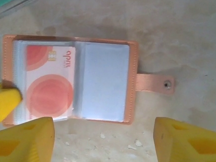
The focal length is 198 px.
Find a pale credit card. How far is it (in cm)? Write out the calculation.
Pixel: (50, 83)
Edges: (25, 84), (72, 86)
Span in pixels = √((72 - 25)² + (86 - 84)²) = 47 px
Actual span ≈ 5.2 cm
Distance = focal length · actual span / span in pixels = 198 · 5.2 / 47 = 21.9 cm
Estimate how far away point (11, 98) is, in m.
0.206
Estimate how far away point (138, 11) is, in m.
0.267
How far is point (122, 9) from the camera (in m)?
0.276
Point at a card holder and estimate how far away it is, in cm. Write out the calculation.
Pixel: (103, 78)
Edges: (2, 80), (173, 80)
Span in pixels = 173 - 2 = 171 px
Actual span ≈ 19.5 cm
Distance = focal length · actual span / span in pixels = 198 · 19.5 / 171 = 22.6 cm
